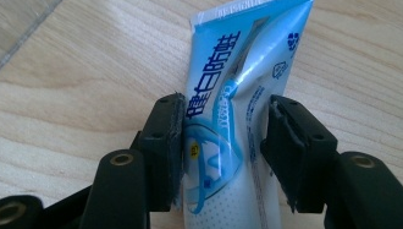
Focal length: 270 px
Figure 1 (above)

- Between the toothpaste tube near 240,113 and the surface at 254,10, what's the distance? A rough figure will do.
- Just about 4 cm.
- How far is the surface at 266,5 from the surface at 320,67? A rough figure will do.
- Close to 5 cm.
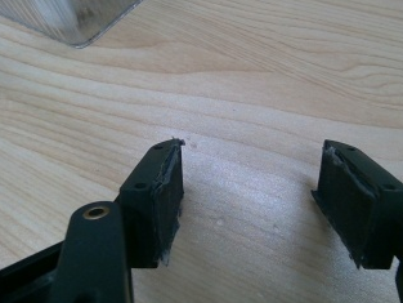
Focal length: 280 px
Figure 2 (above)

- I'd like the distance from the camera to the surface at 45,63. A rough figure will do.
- The camera is 15 cm from the surface at 45,63.
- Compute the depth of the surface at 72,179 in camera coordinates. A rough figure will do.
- 12 cm, roughly.
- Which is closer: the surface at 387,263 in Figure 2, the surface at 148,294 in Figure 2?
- It's the surface at 387,263 in Figure 2.
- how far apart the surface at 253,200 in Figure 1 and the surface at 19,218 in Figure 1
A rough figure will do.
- Around 5 cm, point to point.
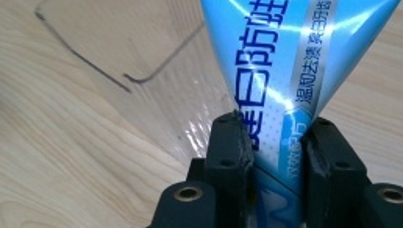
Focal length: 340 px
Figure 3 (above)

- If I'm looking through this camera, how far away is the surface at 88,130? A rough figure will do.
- 30 cm, roughly.
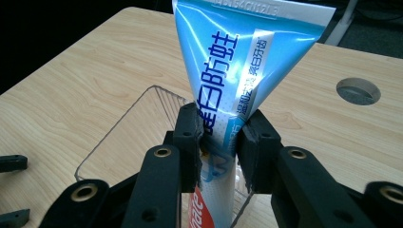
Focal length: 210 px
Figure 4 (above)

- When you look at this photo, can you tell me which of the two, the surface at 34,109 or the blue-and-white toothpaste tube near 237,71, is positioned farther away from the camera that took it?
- Farther: the surface at 34,109
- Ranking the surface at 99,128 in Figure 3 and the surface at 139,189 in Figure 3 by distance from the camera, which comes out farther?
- The surface at 99,128 in Figure 3 is further.
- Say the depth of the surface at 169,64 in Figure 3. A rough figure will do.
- 17 cm, roughly.
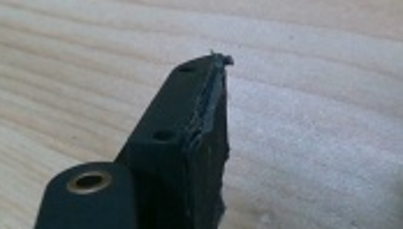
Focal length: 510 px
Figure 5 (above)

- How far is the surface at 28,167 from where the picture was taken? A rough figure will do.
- About 14 cm.
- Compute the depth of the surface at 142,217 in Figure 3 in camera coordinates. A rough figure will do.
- I'd say 24 cm.
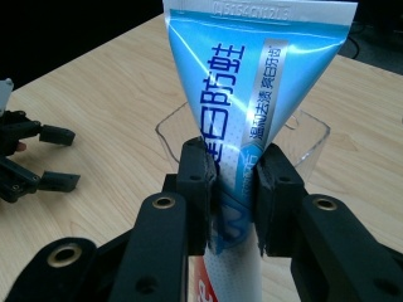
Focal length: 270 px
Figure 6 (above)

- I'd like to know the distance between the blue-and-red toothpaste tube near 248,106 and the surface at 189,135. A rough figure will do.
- Close to 17 cm.
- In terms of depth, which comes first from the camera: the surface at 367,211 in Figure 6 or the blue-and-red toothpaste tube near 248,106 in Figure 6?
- It looks like the blue-and-red toothpaste tube near 248,106 in Figure 6 is nearer.
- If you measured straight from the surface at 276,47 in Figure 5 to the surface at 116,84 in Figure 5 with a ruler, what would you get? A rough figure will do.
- Close to 4 cm.
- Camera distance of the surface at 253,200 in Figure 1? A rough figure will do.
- Roughly 7 cm.
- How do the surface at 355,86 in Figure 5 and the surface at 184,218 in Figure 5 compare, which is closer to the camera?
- It's the surface at 184,218 in Figure 5.
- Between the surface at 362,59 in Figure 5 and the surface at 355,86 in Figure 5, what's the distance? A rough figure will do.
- Somewhere around 1 cm.
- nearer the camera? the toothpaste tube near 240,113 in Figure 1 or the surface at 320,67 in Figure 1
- The toothpaste tube near 240,113 in Figure 1, by the look of it.
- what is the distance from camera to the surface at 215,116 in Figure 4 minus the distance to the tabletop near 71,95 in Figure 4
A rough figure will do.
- Estimated -27 cm.
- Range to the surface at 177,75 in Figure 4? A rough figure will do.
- I'd estimate 35 cm.
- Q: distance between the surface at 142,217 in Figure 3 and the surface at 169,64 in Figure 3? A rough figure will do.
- It's about 12 cm.
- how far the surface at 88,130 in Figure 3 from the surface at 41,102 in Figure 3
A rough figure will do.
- They're about 7 cm apart.
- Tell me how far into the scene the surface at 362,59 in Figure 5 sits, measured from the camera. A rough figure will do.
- I'd say 13 cm.
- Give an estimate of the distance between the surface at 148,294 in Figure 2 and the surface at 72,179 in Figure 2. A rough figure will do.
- ~5 cm
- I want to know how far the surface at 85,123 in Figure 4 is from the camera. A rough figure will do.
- It's roughly 31 cm from the lens.
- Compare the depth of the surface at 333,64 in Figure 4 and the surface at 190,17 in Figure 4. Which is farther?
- The surface at 333,64 in Figure 4 is further.
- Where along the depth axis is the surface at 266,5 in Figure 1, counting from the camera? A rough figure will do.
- I'd estimate 10 cm.
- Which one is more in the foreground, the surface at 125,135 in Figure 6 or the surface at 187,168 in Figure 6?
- The surface at 187,168 in Figure 6, by the look of it.
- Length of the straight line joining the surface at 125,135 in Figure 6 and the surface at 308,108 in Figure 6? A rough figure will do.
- Just about 26 cm.
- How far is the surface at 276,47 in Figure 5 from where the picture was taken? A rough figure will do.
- The surface at 276,47 in Figure 5 sits about 14 cm away.
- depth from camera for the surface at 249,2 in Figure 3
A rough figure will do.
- Roughly 9 cm from the viewpoint.
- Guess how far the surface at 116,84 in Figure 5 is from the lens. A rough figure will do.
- Somewhere near 14 cm.
